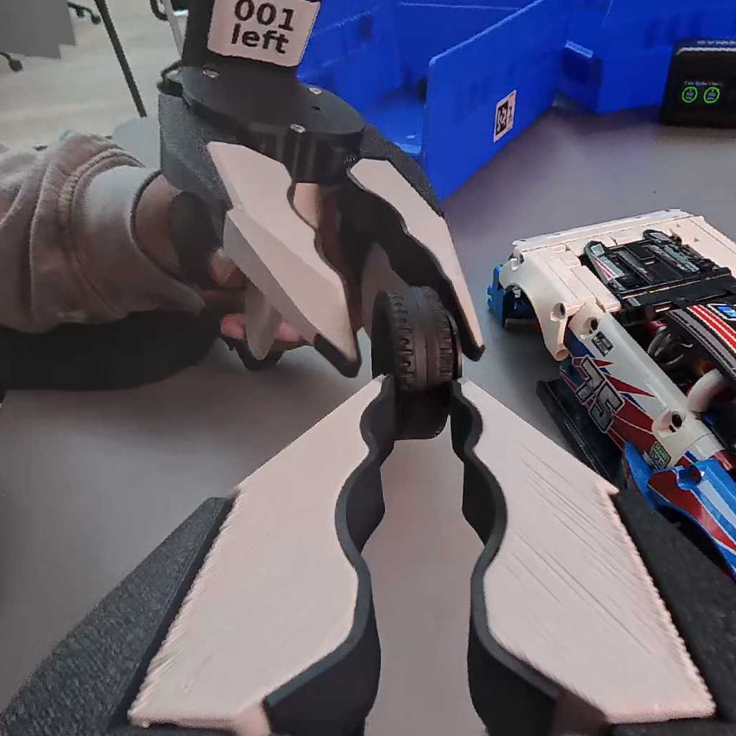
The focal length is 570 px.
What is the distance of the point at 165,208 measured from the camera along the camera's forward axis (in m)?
0.29

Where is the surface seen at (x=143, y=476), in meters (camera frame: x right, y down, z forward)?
(-0.103, 0.052, 0.275)

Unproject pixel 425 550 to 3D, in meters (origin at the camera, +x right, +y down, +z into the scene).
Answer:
(0.023, 0.074, 0.222)

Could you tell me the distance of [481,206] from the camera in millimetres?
450

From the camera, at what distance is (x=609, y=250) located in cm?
28.4

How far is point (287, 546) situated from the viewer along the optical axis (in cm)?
8.4

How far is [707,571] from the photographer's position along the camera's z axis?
73mm

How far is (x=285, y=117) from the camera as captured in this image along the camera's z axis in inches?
9.40

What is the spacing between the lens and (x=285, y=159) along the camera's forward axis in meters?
0.24

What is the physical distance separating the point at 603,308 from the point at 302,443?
0.19 meters

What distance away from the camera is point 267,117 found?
9.21 inches

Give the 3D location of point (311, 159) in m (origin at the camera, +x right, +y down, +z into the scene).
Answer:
(-0.021, -0.081, 0.244)

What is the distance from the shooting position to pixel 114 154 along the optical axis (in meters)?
0.33
